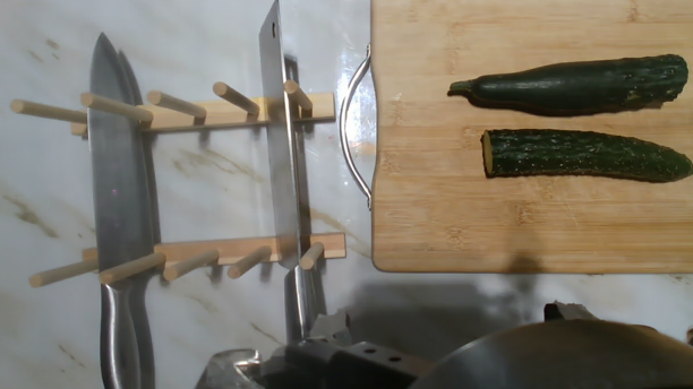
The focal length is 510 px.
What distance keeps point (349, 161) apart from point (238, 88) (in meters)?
0.109

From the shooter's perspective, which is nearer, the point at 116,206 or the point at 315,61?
the point at 116,206

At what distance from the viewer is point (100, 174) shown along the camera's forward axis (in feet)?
1.256

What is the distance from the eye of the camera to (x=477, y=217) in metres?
0.406

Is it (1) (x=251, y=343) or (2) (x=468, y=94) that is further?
(1) (x=251, y=343)

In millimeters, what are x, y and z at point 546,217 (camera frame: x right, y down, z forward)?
(158, 18, 405)

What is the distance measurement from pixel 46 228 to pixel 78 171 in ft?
0.180

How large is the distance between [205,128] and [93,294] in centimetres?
16.7

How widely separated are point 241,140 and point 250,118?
24mm

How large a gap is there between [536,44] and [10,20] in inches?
16.80

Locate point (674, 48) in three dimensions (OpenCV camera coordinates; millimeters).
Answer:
(257, -115, 401)

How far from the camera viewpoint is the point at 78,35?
42.7 centimetres

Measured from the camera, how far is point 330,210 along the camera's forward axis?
426 mm

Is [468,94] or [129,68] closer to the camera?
[468,94]

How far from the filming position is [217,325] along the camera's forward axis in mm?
429

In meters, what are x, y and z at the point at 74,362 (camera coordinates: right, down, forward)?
(-0.227, 0.140, 0.430)

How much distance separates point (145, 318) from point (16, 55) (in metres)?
0.241

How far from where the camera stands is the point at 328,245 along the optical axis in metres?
0.416

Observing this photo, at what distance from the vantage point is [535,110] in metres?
0.401

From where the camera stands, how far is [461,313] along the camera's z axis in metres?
0.420

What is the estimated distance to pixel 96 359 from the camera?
430 mm
